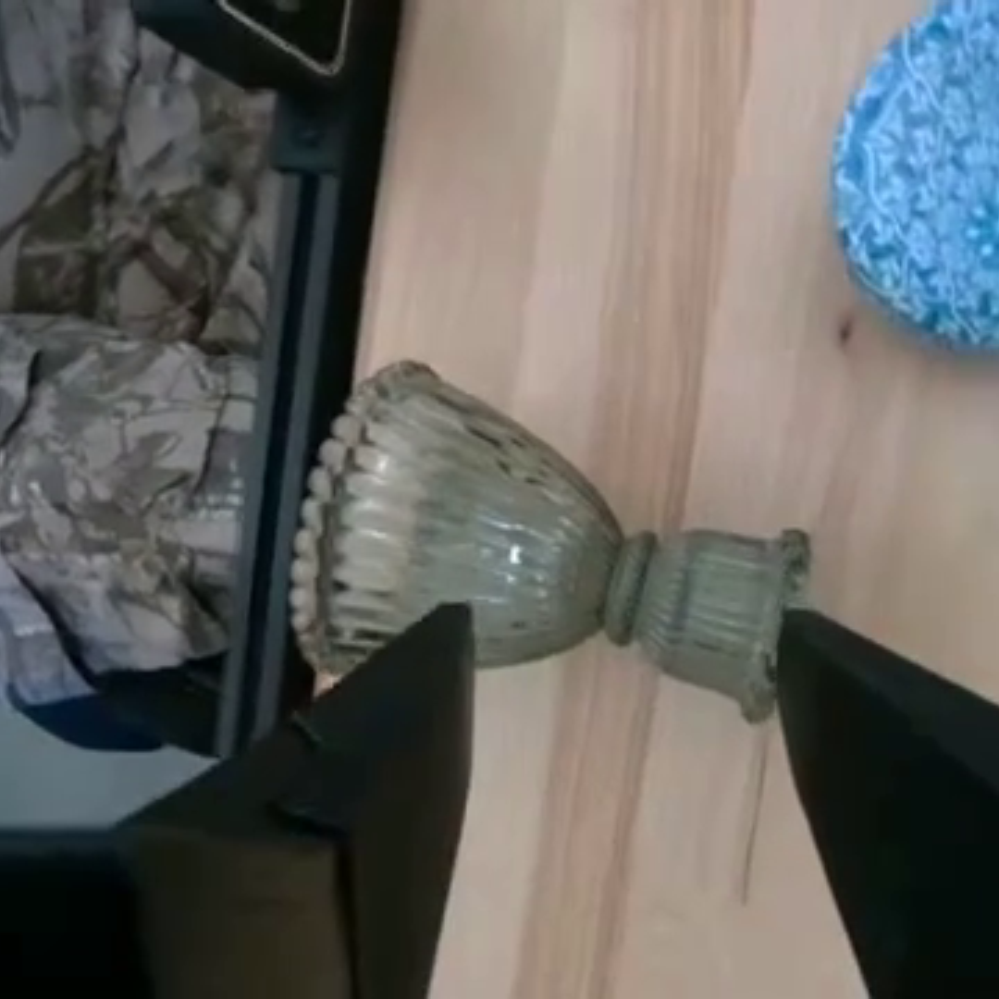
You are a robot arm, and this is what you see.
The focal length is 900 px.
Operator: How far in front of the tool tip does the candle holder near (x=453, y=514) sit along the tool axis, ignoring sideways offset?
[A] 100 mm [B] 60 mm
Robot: B
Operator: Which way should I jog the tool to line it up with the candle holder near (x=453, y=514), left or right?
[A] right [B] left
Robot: B
